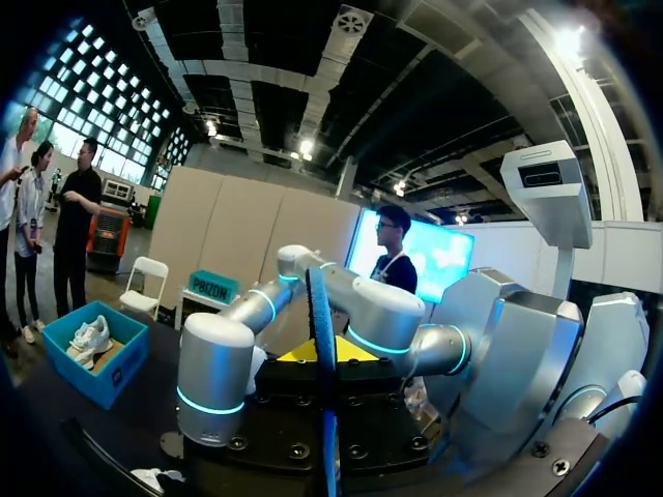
**Where along the depth axis is the spot at pixel (152, 236), counting from the camera? Answer in a sentence.**
Its depth is about 6.6 feet.

**Could you tell me how far apart the spot at pixel (489, 184) and the spot at pixel (508, 265) really are? Tell me briefly.**
Estimated: 14.7 feet.

**What is the depth value of the spot at pixel (489, 184)? Answer in a sentence.**
It's roughly 16.9 feet from the lens.

**I'd like the distance from the camera to the spot at pixel (178, 326). Tell me briefly.**
Roughly 5.0 feet from the viewpoint.

**Estimate the distance from the camera to the spot at pixel (214, 279). Tell me briefly.**
About 5.6 feet.

**What's the depth to the spot at pixel (312, 222)? Answer in a sentence.**
The depth is 7.2 feet.

